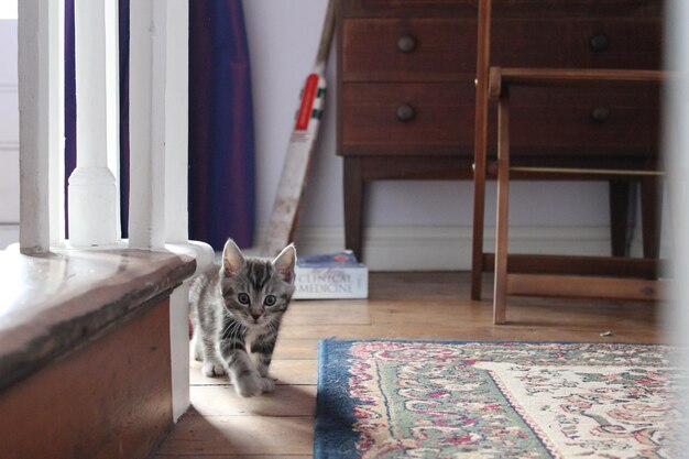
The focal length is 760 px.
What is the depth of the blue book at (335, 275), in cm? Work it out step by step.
Endpoints: (295, 275), (368, 274)
Real size ≈ 21.4 cm
Size in the image = √((368 - 295)² + (275 - 274)²) = 73 px
Distance from the camera = focal length × real size / size in the image = 760 × 21.4 / 73 = 222.8 cm
